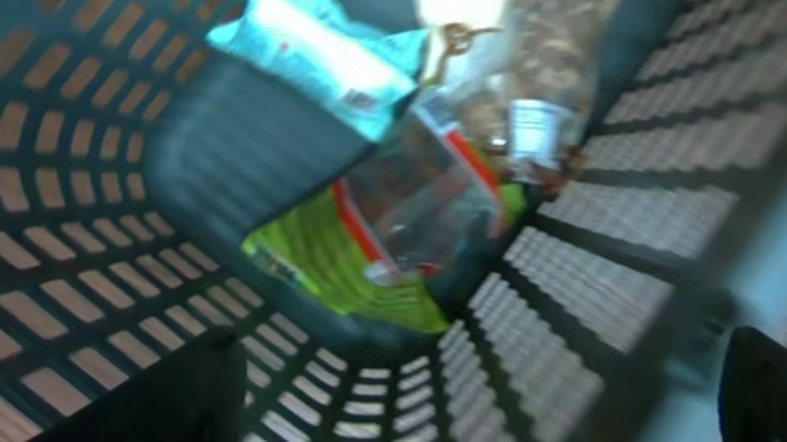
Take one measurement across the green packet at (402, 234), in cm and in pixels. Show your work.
True size ≈ 12.9 cm
Edge pixels: (322, 303), (486, 164)
Size in the image = √((486 − 322)² + (303 − 164)²) = 215 px
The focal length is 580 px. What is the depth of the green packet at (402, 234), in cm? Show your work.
Distance from the camera = focal length × true size / size in the image = 580 × 12.9 / 215 = 34.8 cm
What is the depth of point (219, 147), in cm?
38.8
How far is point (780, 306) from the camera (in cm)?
14.8
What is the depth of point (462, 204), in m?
0.340
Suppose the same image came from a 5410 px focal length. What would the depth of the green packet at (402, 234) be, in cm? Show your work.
Distance from the camera = focal length × true size / size in the image = 5410 × 12.9 / 215 = 324.6 cm
